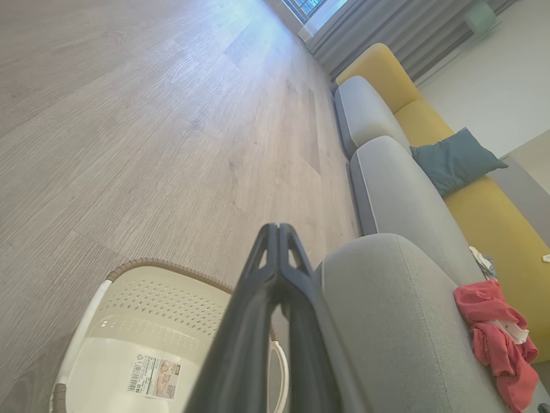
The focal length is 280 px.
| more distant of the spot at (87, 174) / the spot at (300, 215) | the spot at (300, 215) |
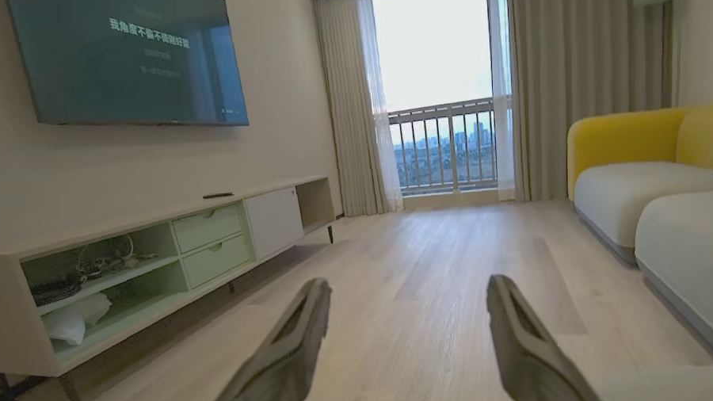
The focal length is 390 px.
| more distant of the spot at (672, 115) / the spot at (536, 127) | the spot at (536, 127) |
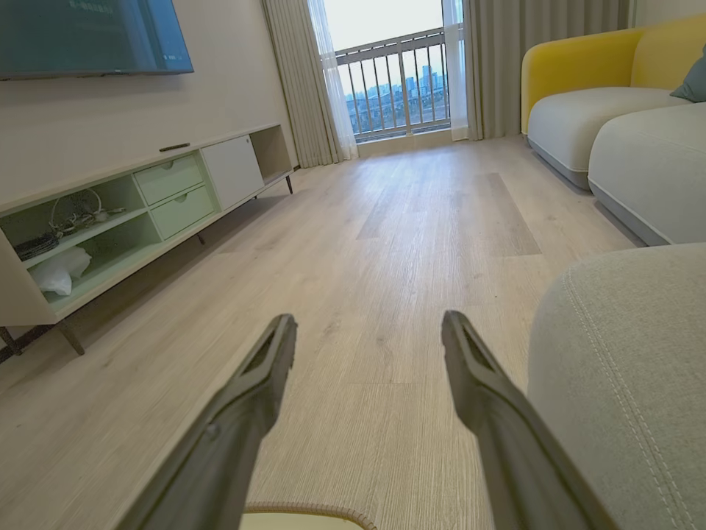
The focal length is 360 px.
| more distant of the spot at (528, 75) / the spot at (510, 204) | the spot at (528, 75) |
